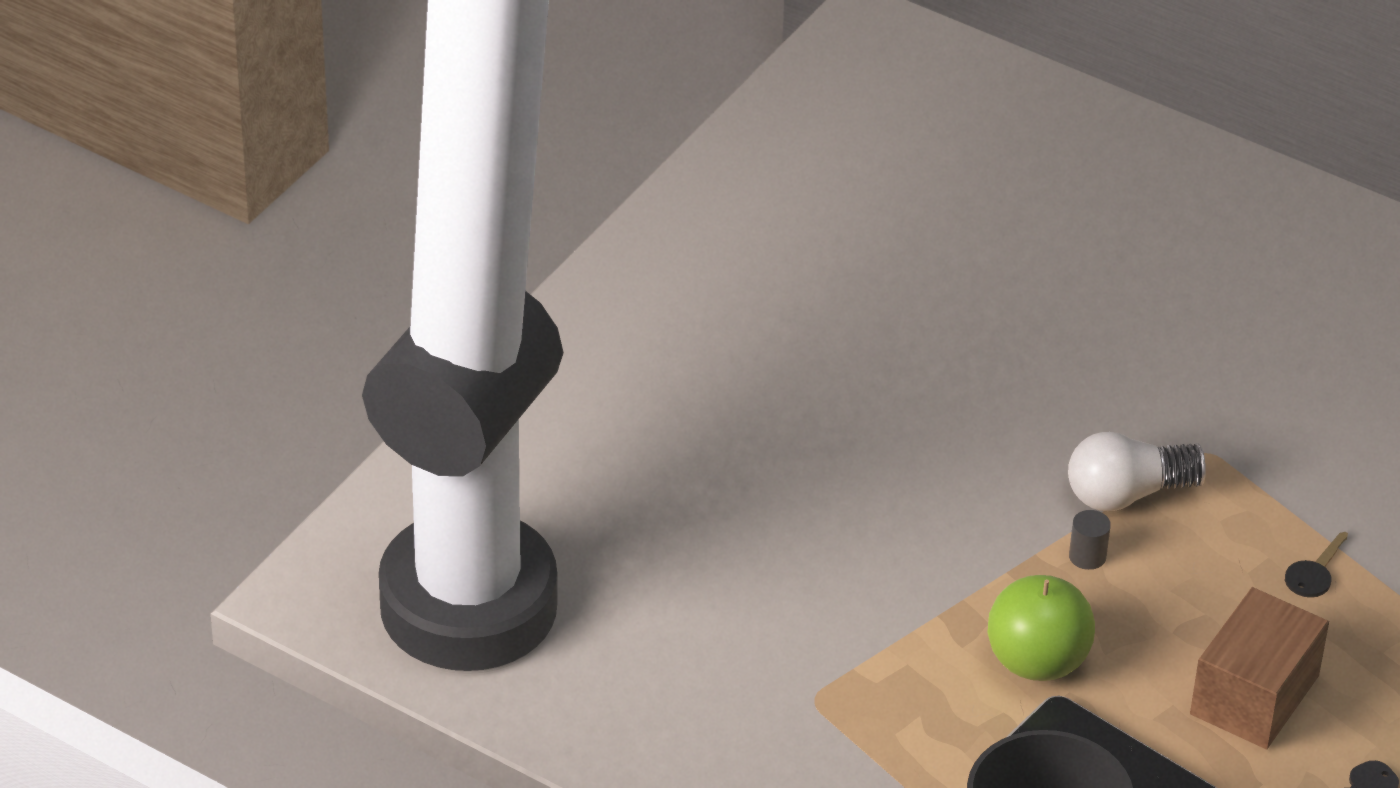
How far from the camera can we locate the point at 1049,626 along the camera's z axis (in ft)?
7.50

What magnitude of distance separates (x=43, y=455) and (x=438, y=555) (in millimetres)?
1323

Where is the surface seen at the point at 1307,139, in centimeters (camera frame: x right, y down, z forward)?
(52.0, -21.8, 356.0)

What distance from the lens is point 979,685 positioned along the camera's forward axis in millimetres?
2321

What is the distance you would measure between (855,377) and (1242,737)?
0.35 m

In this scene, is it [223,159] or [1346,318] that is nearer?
[1346,318]

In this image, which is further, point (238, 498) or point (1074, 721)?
point (238, 498)

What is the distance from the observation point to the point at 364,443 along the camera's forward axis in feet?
11.69

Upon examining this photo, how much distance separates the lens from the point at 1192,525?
95.08 inches

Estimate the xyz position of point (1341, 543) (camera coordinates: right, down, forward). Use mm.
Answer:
(371, 86, 2405)

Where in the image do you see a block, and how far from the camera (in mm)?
(1259, 667), 2273 mm

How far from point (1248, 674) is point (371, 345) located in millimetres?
1514

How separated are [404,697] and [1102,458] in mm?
425

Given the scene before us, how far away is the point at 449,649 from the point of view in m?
2.31

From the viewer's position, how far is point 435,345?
217.6 centimetres

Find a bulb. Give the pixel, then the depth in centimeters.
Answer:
(1130, 469), 239.3 centimeters

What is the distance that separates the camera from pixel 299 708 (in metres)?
3.34

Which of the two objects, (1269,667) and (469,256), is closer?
(469,256)

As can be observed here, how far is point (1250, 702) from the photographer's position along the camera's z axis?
7.464ft
